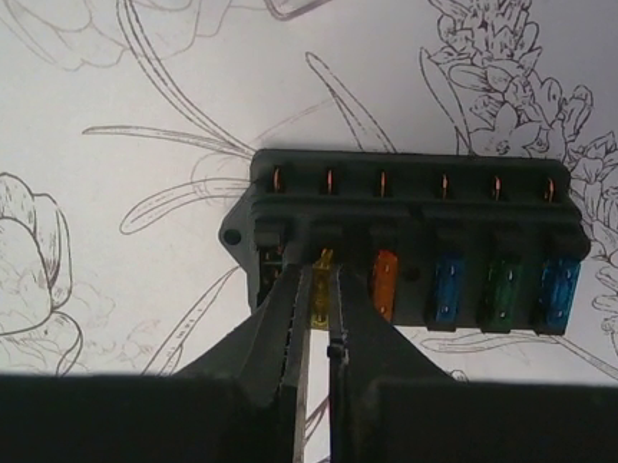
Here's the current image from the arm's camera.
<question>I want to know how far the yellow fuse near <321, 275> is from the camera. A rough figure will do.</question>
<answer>13 centimetres</answer>
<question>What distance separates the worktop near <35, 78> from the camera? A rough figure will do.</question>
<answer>17 centimetres</answer>
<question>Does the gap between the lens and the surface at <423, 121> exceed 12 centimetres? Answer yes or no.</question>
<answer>Yes</answer>
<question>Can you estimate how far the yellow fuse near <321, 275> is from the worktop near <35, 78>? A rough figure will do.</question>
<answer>11 centimetres</answer>
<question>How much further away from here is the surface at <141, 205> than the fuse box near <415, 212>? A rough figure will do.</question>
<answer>3 centimetres</answer>
